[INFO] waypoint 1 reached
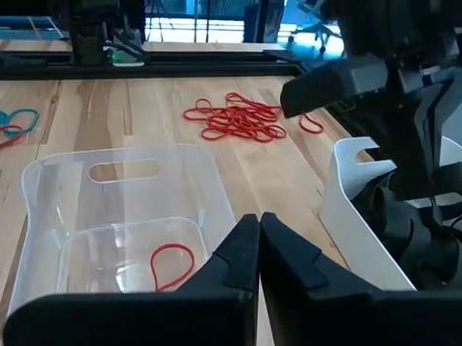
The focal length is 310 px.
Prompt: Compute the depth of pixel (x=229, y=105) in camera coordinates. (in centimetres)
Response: 48.7 centimeters

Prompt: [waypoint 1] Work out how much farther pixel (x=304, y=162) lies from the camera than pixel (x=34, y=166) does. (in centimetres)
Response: 17.1 centimeters

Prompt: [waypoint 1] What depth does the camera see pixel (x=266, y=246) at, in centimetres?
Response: 8.3 centimeters

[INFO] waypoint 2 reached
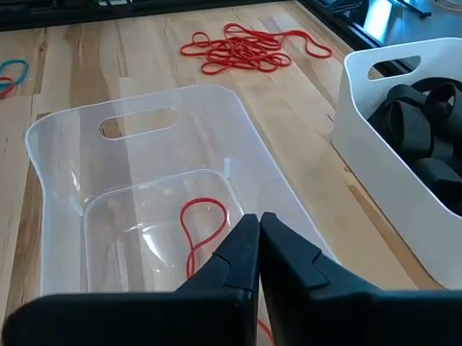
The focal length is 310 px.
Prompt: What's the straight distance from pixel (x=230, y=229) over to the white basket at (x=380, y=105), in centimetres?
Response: 18.5 centimeters

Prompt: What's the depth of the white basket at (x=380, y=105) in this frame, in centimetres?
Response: 29.4 centimeters

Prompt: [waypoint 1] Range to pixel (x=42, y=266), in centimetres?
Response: 25.1 centimeters

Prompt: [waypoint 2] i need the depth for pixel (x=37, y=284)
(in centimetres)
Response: 20.9 centimeters

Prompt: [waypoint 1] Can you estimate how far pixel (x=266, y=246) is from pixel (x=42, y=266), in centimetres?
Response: 24.0 centimeters

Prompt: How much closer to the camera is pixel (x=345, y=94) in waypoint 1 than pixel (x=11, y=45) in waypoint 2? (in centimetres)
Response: 27.2 centimeters

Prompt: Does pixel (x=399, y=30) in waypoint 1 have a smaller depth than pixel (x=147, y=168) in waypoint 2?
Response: yes

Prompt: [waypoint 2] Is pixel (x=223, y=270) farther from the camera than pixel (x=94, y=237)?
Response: no

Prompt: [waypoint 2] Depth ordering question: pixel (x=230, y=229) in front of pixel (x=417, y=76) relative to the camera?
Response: yes

